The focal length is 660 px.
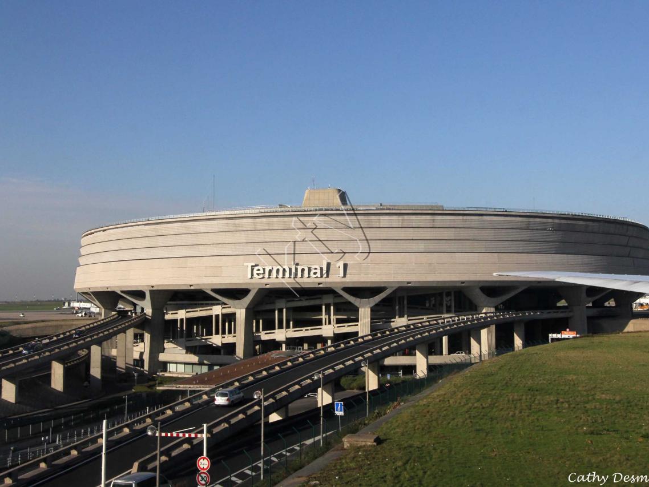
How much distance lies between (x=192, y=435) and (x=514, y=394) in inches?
841

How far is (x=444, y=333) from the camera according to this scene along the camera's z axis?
75.7m

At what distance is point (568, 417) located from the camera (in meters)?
35.1

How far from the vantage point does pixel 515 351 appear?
75.2 metres

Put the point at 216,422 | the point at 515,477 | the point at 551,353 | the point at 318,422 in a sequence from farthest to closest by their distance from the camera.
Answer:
the point at 551,353, the point at 318,422, the point at 216,422, the point at 515,477

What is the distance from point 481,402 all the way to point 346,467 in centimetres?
1624

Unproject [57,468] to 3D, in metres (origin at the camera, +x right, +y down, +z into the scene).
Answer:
(-12.28, 10.36, 30.41)

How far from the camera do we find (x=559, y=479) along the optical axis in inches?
946

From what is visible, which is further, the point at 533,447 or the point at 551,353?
the point at 551,353

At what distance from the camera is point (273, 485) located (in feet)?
88.1

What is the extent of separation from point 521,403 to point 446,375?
2179 centimetres

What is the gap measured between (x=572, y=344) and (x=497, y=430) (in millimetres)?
50422

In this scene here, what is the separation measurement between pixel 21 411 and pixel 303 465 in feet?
172

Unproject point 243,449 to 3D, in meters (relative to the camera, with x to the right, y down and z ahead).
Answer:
(-4.62, 11.75, 37.71)

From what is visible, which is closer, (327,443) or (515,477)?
(515,477)

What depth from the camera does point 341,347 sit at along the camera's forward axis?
69.5 meters

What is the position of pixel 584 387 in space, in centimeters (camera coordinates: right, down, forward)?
(1729, 961, 4417)

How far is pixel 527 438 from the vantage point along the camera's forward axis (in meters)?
31.0

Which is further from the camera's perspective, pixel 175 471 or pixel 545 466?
pixel 175 471

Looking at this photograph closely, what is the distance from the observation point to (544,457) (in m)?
27.3

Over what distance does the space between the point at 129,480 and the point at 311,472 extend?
7.26 metres

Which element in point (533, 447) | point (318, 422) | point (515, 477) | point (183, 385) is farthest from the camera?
point (183, 385)

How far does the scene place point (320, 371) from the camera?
170 ft
